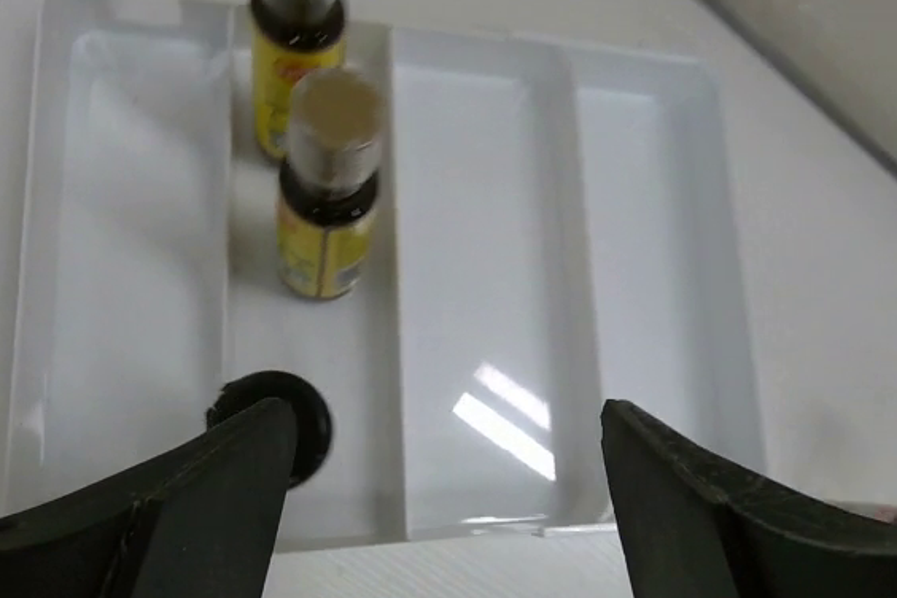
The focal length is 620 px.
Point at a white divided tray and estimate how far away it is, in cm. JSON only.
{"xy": [554, 271], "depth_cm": 36.1}
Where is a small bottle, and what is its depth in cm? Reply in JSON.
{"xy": [296, 5], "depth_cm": 21.8}
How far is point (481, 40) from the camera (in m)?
0.34
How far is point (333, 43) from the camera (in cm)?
23.9
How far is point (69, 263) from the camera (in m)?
0.29
